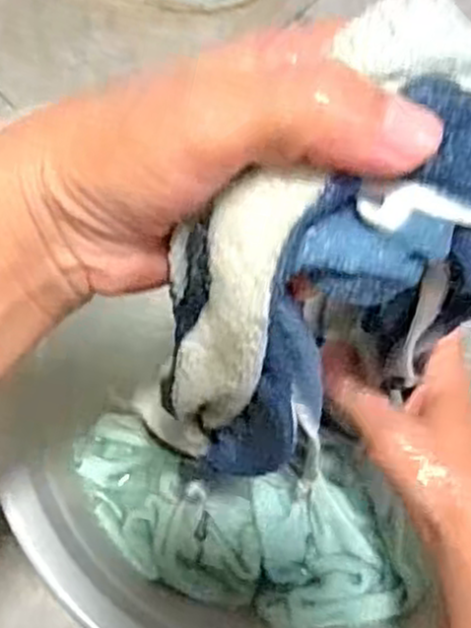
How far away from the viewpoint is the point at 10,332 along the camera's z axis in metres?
0.219

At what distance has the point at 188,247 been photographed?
0.211 meters

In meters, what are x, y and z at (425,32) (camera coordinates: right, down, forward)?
(0.044, -0.065, 0.192)

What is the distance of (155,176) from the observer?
186mm

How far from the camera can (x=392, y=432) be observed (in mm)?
353

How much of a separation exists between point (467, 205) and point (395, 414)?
179 mm

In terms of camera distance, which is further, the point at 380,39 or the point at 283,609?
the point at 283,609

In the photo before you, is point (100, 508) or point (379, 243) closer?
point (379, 243)

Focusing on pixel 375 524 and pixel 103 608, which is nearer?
pixel 103 608

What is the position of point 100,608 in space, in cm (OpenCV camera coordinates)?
(-6.6, 14.5, 37.4)

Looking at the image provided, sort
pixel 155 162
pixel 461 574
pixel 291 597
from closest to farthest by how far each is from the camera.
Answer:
pixel 155 162, pixel 461 574, pixel 291 597

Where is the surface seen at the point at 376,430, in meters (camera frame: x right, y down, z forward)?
(0.064, 0.052, 0.353)

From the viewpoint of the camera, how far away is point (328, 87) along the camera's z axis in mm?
172

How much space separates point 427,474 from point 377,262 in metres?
0.176

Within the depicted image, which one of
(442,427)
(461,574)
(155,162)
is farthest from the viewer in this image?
(442,427)

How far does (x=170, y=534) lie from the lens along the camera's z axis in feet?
1.432

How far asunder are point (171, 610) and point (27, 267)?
27.1 centimetres

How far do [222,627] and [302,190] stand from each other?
0.307 metres

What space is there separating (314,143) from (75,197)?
0.062 meters

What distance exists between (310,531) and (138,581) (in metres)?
0.103

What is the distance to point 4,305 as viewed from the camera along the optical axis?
0.212m

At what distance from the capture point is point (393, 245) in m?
0.194

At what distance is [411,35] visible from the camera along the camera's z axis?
0.191 m
